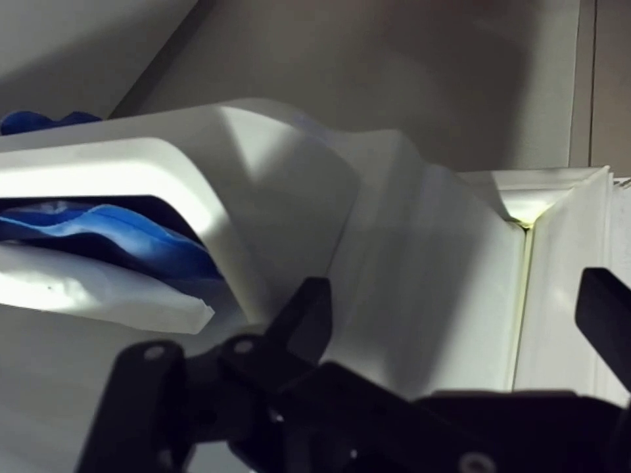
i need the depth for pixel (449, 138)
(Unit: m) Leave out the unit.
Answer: 0.932
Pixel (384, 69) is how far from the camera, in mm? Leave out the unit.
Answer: 1002
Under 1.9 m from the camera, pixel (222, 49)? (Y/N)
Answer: Y
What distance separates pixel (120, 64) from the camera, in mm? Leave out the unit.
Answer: 798
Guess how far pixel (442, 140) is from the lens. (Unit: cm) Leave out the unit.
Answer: 92.7
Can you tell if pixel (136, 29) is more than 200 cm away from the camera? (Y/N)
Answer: N
